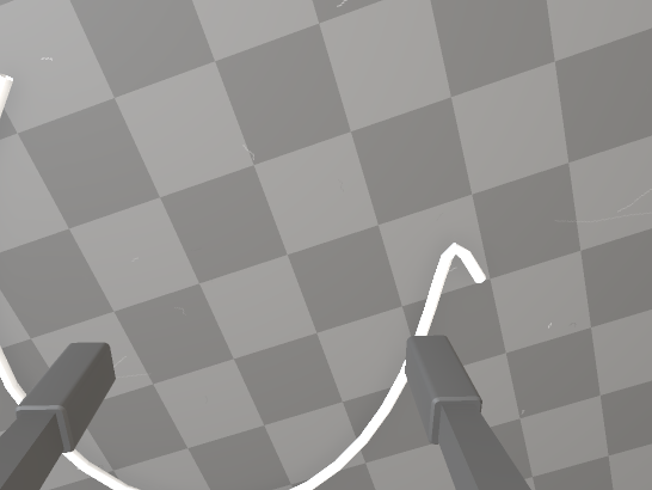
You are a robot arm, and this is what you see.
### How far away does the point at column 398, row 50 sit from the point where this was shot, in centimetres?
19.1 cm

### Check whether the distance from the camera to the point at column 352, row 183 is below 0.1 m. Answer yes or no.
No

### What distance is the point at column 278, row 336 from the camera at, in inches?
9.0 in

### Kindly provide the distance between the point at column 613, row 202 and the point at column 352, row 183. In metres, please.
0.114 m

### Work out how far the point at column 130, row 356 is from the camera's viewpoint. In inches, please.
9.0 in

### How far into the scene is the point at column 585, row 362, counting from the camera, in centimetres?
24.7 cm

